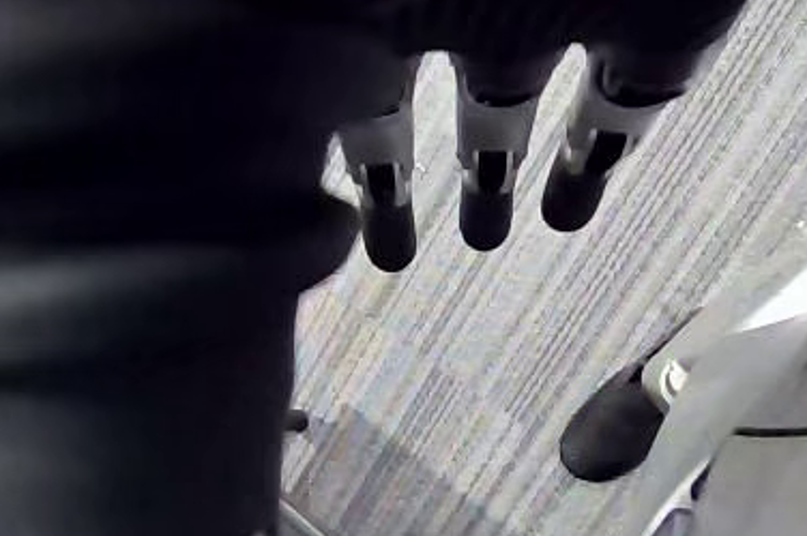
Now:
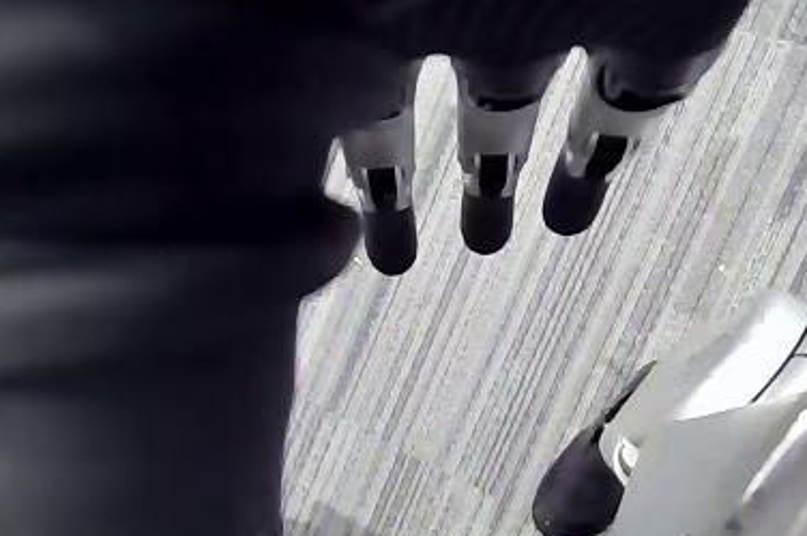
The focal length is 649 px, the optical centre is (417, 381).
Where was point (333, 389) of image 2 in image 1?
[377, 295]
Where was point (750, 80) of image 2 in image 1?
out of view
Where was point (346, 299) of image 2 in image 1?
hidden
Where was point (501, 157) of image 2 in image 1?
on the gripper
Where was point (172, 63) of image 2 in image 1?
on the gripper
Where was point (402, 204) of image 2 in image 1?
on the gripper
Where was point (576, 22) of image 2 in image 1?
on the gripper
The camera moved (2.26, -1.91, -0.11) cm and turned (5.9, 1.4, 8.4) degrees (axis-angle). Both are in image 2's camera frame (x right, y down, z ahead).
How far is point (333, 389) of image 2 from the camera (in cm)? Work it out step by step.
Same point in image 1: (377, 295)
Lens distortion: small
With the camera's turn undone = (377, 295) rotated by (-5.9, -1.4, -8.4) degrees = (354, 370)
Shift in x = 354 - 333 = 21 px
Pixels from centre = 354 - 417 = -63 px
Depth = (focal length * move right - pixels from centre * move ahead) / shift = (649 * 2.26 - (-63) * (-0.11)) / 21 = (1466.74 - 6.93) / 21 = 1459.81 / 21 = 69.5 cm
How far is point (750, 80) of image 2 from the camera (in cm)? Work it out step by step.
Same point in image 1: out of view, so can't triangulate
Depth by eye ~ 55.2 cm
